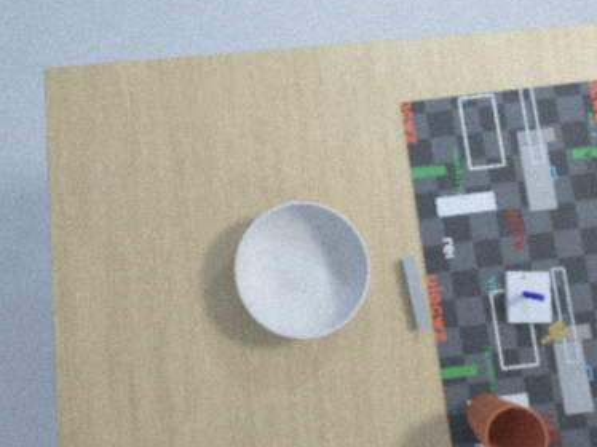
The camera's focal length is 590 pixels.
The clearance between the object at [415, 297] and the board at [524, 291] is 111mm.
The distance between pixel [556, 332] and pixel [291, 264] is 386mm.
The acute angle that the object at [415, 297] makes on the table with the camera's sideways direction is 78 degrees.
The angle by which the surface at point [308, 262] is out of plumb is 90 degrees.
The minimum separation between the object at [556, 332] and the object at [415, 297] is 157mm.
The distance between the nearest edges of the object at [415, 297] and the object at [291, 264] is 63mm.
